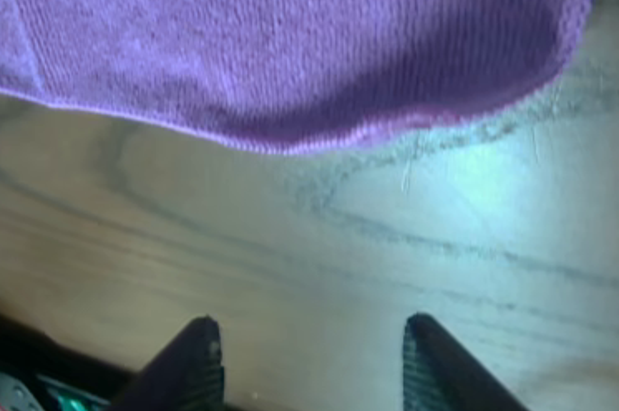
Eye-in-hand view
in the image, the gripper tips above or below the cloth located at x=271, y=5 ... Below.
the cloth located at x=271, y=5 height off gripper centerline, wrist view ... 0.048 metres up.
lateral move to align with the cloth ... 0.010 metres to the left.
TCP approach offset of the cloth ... 0.078 metres.
